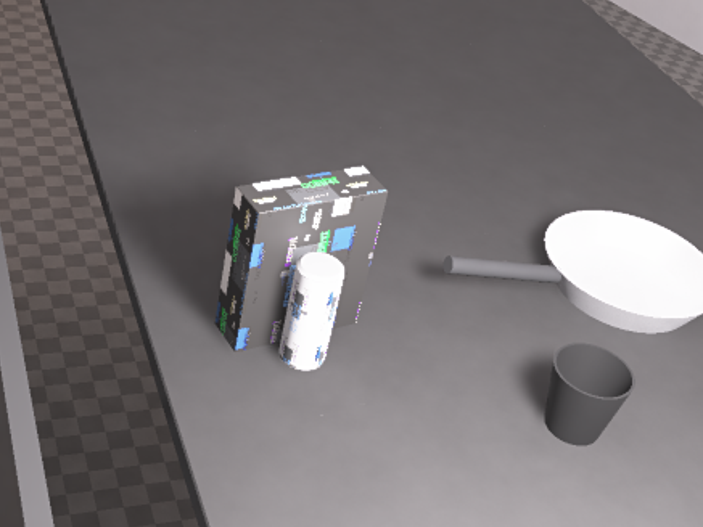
Depth reading at the box at (290, 235)?

1.22 meters

How far away does the pan at (615, 270) sit from the point where this was shot?

1.57 meters

what depth is the cup at (579, 408) at

1.23 meters

Estimate how far the can at (311, 310) lies from the cup at (579, 408) in the physical scene.

0.31 meters

